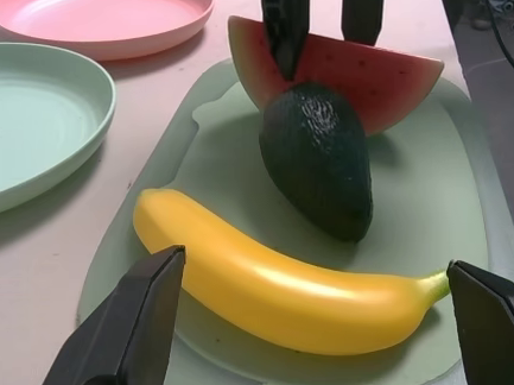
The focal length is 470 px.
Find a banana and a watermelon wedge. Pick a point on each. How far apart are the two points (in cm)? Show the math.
Banana: at (299, 305), depth ≈ 18.7 cm
Watermelon wedge: at (385, 83), depth ≈ 27.3 cm
Offset in the image plane ≈ 13.1 cm
Depth offset = 27.3 - 18.7 = 8.6 cm
Distance = √(offset in the image plane² + depth offset²) = √(13.1² + 8.6²) = 15.7 cm
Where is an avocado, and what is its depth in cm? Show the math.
Location: (313, 147)
Opposite edges: (303, 84), (327, 232)
Apparent size = √((327 - 303)² + (232 - 84)²) = 150 px
Real size ≈ 8.1 cm
Depth = focal length × real size / apparent size = 470 × 8.1 / 150 = 25.4 cm
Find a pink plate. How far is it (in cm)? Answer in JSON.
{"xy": [107, 12], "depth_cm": 45.4}
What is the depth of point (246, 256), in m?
0.201
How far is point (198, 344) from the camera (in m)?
0.205
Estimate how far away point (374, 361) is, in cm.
20.1
